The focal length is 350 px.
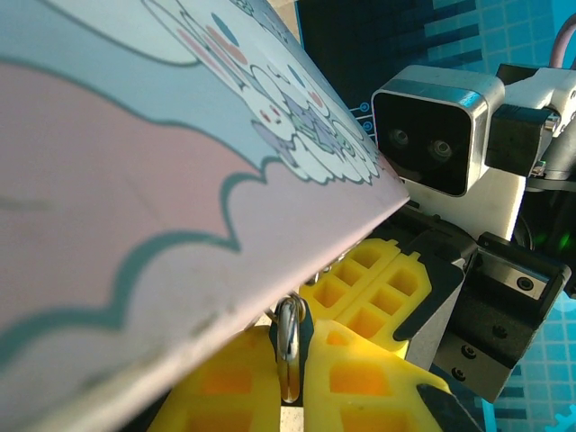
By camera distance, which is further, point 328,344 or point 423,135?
point 423,135

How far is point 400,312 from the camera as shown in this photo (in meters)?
0.12

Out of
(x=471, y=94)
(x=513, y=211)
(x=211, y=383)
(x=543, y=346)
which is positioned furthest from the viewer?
(x=543, y=346)

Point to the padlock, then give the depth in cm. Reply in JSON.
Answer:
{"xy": [288, 328], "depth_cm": 7.8}

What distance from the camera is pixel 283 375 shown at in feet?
0.21

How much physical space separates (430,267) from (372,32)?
0.64 metres

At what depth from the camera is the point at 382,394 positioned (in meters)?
0.06

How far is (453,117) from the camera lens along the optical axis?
120 mm

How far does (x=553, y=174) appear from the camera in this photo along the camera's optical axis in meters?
0.18

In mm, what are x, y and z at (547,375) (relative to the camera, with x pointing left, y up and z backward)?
(-468, -289, -625)

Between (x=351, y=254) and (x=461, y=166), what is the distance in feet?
0.18

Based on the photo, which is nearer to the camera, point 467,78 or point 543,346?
point 467,78

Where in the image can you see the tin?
[135, 180]

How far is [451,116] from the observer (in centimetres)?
12.0

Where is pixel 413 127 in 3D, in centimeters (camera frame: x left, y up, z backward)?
(-4.8, 3.4, -13.5)

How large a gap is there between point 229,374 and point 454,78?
0.403ft

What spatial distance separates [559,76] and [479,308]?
0.10m

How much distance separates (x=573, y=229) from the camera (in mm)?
197

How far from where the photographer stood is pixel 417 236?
0.509ft
